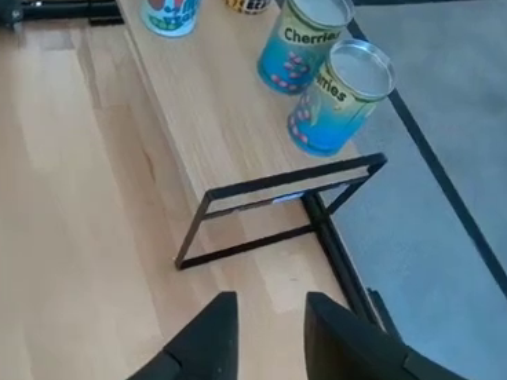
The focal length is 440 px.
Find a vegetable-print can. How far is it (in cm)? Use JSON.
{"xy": [168, 25], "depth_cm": 47.7}
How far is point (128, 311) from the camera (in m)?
0.504
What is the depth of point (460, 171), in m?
2.017
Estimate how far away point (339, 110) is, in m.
0.411
